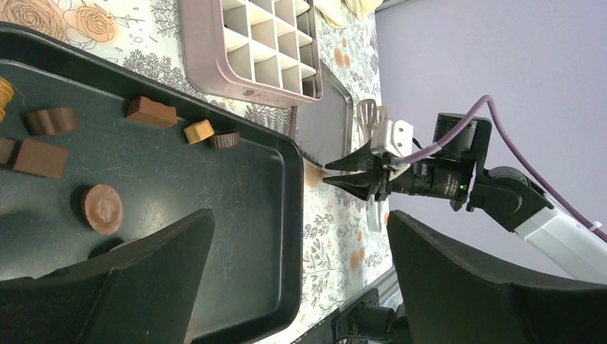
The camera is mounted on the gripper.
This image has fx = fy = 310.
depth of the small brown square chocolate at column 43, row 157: 19.2 centimeters
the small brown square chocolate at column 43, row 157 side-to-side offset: Left: 16.3 centimeters
